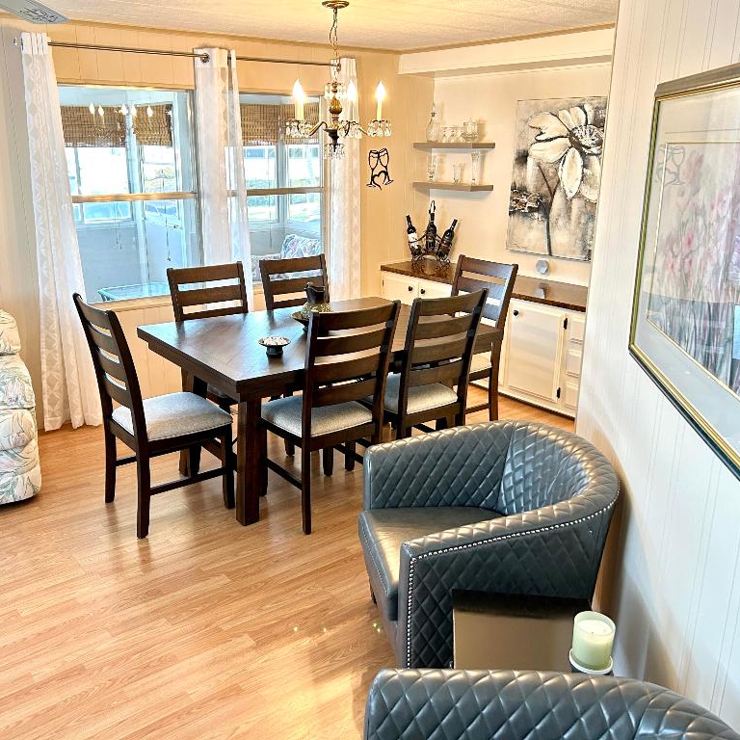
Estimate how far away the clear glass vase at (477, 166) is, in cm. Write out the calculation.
Edges: (476, 151), (477, 185)
True size: about 24.9 cm
Apparent size = sqrt((477 - 476)^2 + (185 - 151)^2) = 34 px
Focal length: about 740 px
Depth = focal length * true size / apparent size = 740 * 24.9 / 34 = 541.9 cm
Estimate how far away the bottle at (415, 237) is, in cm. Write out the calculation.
Edges: (408, 214), (417, 259)
True size: about 35.8 cm
Apparent size = sqrt((417 - 408)^2 + (259 - 214)^2) = 46 px
Depth = focal length * true size / apparent size = 740 * 35.8 / 46 = 575.9 cm
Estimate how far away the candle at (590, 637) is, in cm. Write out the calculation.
Edges: (593, 611), (593, 672)
True size: about 13.6 cm
Apparent size = 672 - 611 = 61 px
Depth = focal length * true size / apparent size = 740 * 13.6 / 61 = 165.0 cm
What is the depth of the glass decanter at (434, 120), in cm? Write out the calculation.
Edges: (434, 104), (434, 141)
True size: about 28.5 cm
Apparent size = 141 - 104 = 37 px
Depth = focal length * true size / apparent size = 740 * 28.5 / 37 = 570.0 cm
